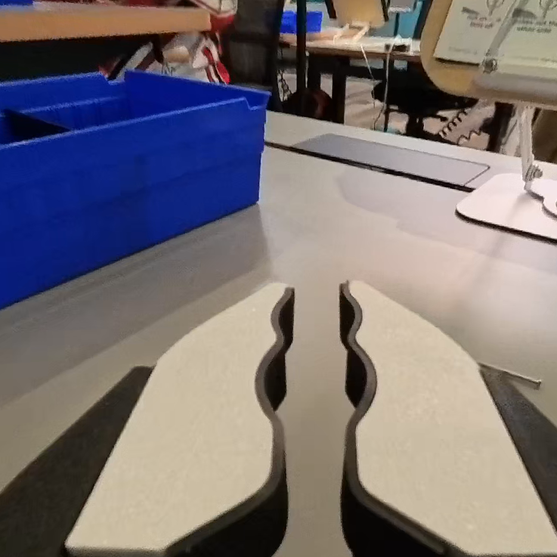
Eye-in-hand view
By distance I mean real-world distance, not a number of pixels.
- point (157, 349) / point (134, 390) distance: 8.3 inches
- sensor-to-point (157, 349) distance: 11.6 inches
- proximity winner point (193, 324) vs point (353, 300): point (353, 300)
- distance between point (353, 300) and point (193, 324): 8.5 inches
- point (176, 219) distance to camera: 16.8 inches
